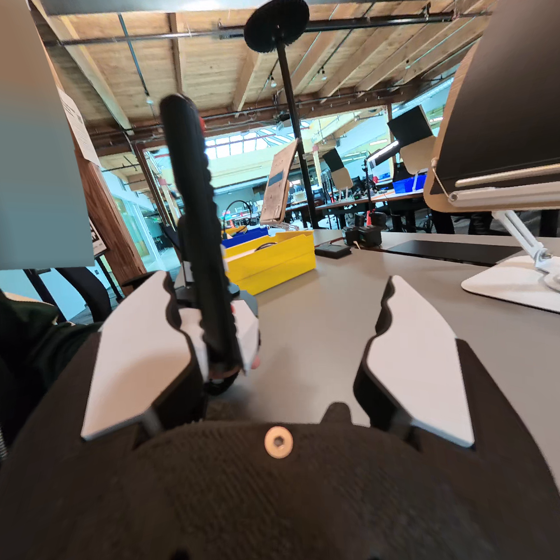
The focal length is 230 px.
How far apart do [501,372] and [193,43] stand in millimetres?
5029

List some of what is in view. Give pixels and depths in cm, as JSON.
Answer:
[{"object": "ribbed mid-section", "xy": [198, 201], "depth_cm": 13.4}]

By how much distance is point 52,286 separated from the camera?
3.333m

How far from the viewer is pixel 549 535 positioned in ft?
0.139

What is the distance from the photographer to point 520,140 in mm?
255

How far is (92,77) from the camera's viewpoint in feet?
10.497

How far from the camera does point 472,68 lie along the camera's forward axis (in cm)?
31.3

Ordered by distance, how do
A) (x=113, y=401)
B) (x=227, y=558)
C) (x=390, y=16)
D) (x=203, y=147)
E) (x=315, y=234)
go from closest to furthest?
(x=227, y=558), (x=113, y=401), (x=203, y=147), (x=315, y=234), (x=390, y=16)

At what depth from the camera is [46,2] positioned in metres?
1.451

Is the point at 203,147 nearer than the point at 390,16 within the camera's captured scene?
Yes

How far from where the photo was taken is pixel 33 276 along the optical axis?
0.676 m

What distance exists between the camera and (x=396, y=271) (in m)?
0.492

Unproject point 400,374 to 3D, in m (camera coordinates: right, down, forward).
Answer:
(0.036, 0.028, 0.070)

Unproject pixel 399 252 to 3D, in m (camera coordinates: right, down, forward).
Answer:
(0.307, -0.071, 0.605)

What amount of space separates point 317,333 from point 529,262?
36.3 centimetres

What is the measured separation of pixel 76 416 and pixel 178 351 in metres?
0.027

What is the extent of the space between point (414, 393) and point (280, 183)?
54.16 inches

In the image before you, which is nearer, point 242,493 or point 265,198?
point 242,493
